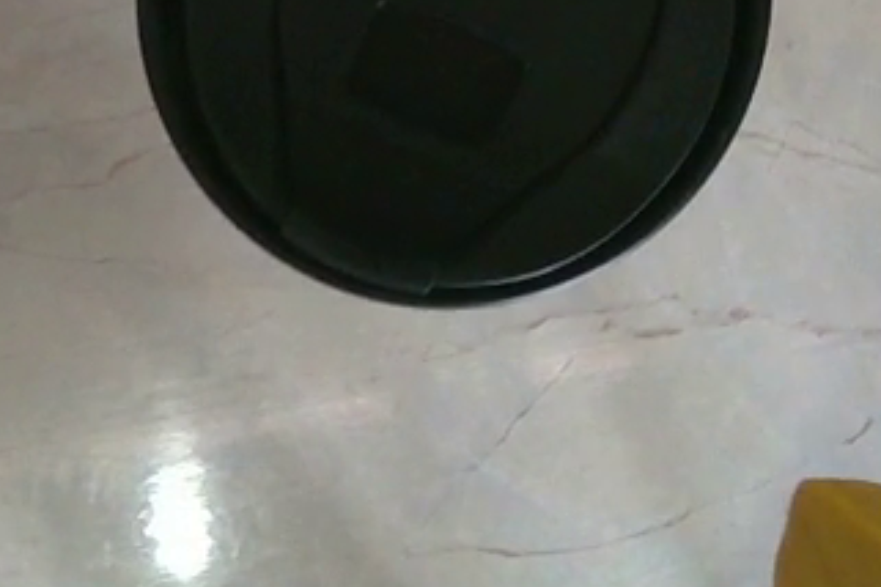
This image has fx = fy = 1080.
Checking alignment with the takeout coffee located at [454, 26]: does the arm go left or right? I'd say right.
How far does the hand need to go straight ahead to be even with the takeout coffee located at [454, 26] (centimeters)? 6.4 cm more.
